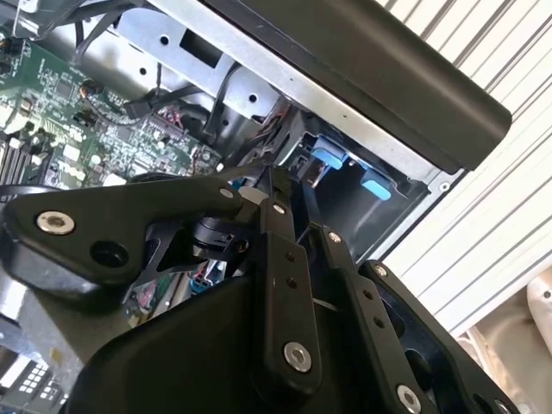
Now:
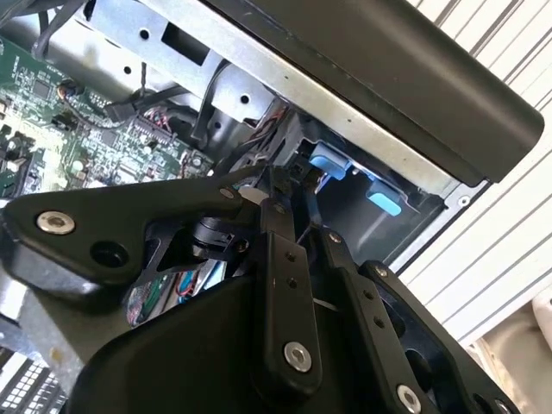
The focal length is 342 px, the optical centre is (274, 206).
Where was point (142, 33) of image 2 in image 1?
[163, 39]
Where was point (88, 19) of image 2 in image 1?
[115, 26]
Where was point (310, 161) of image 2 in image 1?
[312, 153]
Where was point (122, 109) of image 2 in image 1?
[139, 107]
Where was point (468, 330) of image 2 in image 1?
[462, 319]
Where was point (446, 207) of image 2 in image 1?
[429, 192]
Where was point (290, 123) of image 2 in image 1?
[293, 120]
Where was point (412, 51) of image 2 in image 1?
[398, 57]
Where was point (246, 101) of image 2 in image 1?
[254, 100]
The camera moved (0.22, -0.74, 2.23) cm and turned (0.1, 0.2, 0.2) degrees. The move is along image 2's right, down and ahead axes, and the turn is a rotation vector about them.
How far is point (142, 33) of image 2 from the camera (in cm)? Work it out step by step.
Same point in image 1: (163, 39)
Lens distortion: small
Without the rotation = (163, 39) rotated by (-0.1, -0.2, -0.2) degrees = (161, 40)
Shift in x = 161 - 142 = 19 px
Pixels from centre = 161 - 274 = -113 px
Depth = (focal length · move right - pixels from centre · move ahead) / shift = (342 · 0.22 - (-113) · 2.23) / 19 = (75.24 - (-251.99)) / 19 = 327.23 / 19 = 17.2 cm
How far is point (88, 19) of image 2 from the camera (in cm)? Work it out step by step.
Same point in image 1: (115, 26)
Lens distortion: small
Without the rotation = (115, 26) rotated by (-0.1, -0.2, -0.2) degrees = (113, 27)
Shift in x = 113 - 88 = 25 px
Pixels from centre = 113 - 274 = -161 px
Depth = (focal length · move right - pixels from centre · move ahead) / shift = (342 · 0.22 - (-161) · 2.23) / 25 = (75.24 - (-359.03)) / 25 = 434.27 / 25 = 17.4 cm
